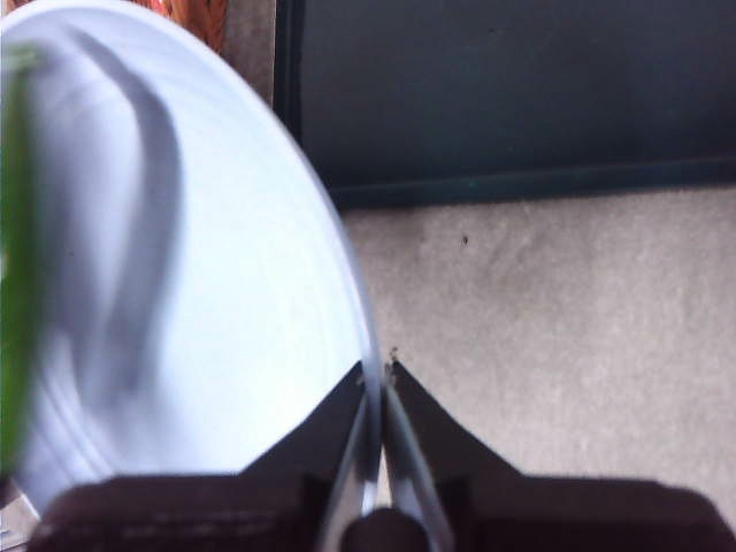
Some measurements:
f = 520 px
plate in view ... YES
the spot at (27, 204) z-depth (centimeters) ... 18.5
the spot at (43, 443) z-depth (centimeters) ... 19.5
